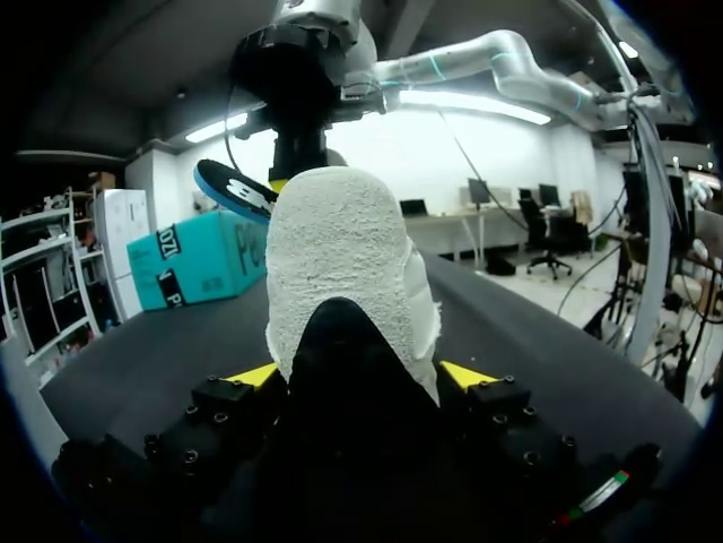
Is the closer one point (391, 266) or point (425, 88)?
point (391, 266)

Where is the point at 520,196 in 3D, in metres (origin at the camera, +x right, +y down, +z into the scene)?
(2.075, -1.067, 2.507)

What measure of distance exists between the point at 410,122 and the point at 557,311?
9.853 ft

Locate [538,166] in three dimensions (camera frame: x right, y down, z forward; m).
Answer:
(3.179, -1.998, 3.093)

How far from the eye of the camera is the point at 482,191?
2882 millimetres

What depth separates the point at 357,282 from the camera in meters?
0.070

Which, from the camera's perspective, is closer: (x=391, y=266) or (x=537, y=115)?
(x=391, y=266)

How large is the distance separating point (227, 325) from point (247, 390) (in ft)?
0.792

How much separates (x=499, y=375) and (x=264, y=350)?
7.68 inches

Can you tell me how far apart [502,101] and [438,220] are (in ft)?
7.609

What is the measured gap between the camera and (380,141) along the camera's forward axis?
289.5cm

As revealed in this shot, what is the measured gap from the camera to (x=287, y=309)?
0.241 feet

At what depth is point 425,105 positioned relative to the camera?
2805 mm

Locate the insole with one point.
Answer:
(237, 192)

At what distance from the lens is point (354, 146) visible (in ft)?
9.466

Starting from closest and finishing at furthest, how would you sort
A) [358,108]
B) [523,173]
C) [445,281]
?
[358,108], [445,281], [523,173]

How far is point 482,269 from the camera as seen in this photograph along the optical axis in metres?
2.775

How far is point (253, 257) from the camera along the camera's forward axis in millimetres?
489
